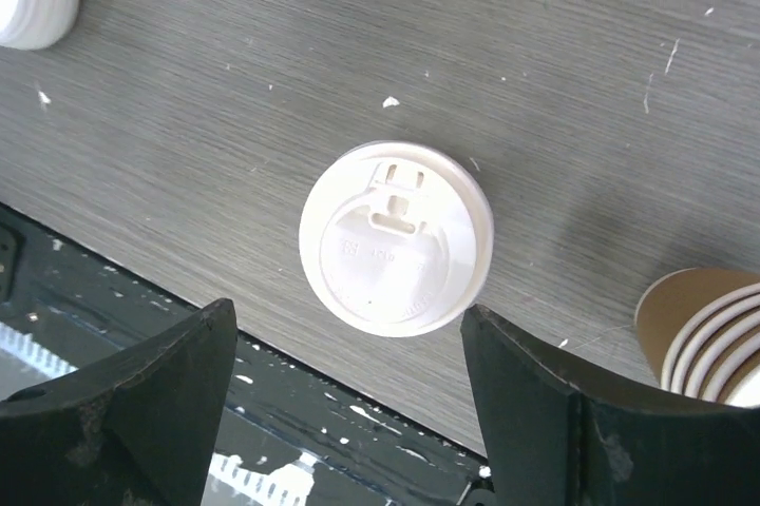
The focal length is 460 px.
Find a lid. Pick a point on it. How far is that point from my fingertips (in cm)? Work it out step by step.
Where the fingertips would meet: pixel (348, 314), depth ≈ 14.9 cm
Lid: pixel (395, 234), depth ≈ 19.7 cm
Forward = object depth - fingertip depth = 19.7 - 14.9 = 4.8 cm
Right of the fingertips ≈ 1.9 cm
Down from the fingertips ≈ -2.8 cm
Straight-line distance = sqrt(forward^2 + right^2 + down^2) = sqrt(4.8^2 + 1.9^2 + (-2.8)^2) = 5.9 cm
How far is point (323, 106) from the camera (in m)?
0.297
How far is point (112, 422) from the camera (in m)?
0.074
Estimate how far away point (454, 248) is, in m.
0.190
